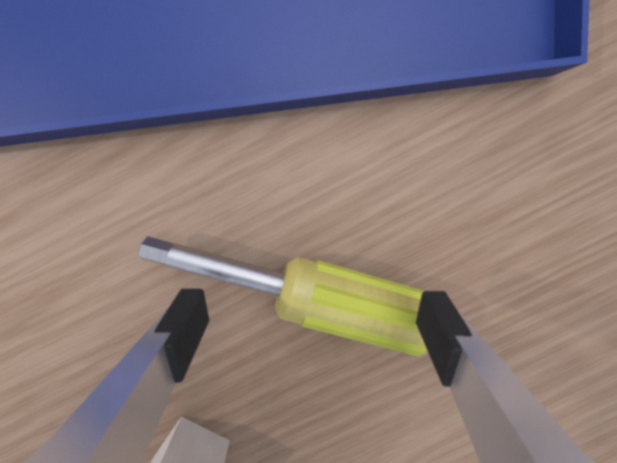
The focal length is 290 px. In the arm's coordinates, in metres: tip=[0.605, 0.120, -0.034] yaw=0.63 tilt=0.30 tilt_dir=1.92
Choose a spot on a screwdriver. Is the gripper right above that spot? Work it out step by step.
Screwdriver: at (312, 294)
Going straight down, the gripper lands at: (310, 299)
Offset right in the picture ≈ 0.000 m
Offset up in the picture ≈ 0.002 m
Picture right, in the arm's axes = (cos(yaw), sin(yaw)) = (cos(0.63), sin(0.63)) = (0.808, 0.589)
Picture up, in the arm's axes = (-sin(yaw), cos(yaw)) = (-0.589, 0.808)
Move = offset right × picture right + offset up × picture up = 0.000 × (0.808, 0.589) + 0.002 × (-0.589, 0.808) = (-0.001, 0.002) m
New position = tip + move = (0.605, 0.120) + (-0.001, 0.002) = (0.604, 0.122) m
Length of the move = √((-0.001)² + 0.002²) = 0.002 m
Lined up (within 0.02 m)? 0.002 < 0.02, so yes
